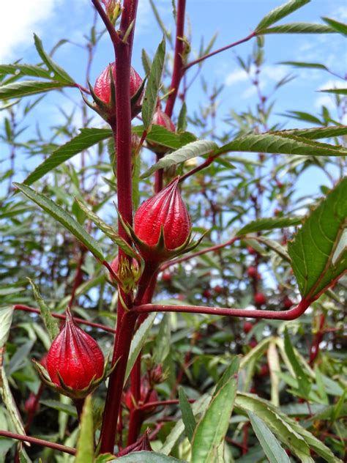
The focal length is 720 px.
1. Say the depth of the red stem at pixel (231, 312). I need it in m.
0.37m
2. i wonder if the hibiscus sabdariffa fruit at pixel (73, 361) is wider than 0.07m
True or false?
false
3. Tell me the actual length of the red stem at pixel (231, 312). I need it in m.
0.09m
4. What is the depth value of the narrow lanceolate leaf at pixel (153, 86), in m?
0.41m
